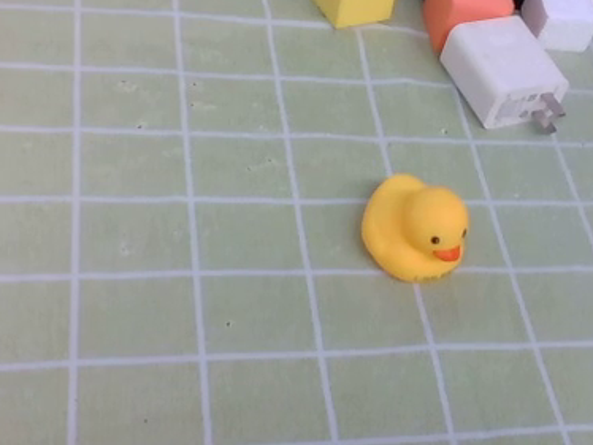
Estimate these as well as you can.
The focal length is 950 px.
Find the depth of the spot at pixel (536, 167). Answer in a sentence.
I'd say 48.2 cm.
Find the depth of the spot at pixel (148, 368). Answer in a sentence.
I'd say 37.5 cm.
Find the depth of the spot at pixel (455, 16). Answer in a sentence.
I'd say 50.3 cm.
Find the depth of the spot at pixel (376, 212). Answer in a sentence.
I'd say 41.9 cm.
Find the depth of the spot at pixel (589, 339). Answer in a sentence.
I'd say 41.9 cm.
